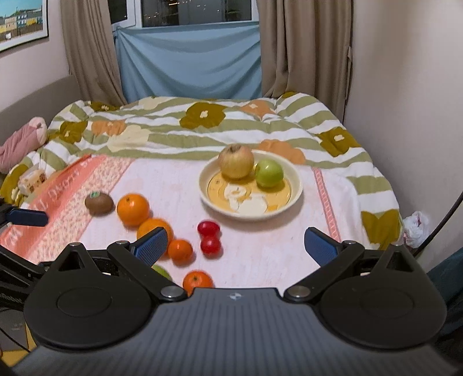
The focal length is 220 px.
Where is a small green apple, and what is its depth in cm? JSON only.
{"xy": [269, 173], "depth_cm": 39.5}
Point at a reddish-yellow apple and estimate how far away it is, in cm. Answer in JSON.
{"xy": [236, 161], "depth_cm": 40.4}
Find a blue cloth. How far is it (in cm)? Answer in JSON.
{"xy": [188, 64], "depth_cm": 144.1}
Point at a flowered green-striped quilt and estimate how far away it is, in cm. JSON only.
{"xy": [202, 127], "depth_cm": 102.3}
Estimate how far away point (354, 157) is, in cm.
75.9
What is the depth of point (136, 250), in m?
0.09
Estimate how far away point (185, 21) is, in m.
1.27
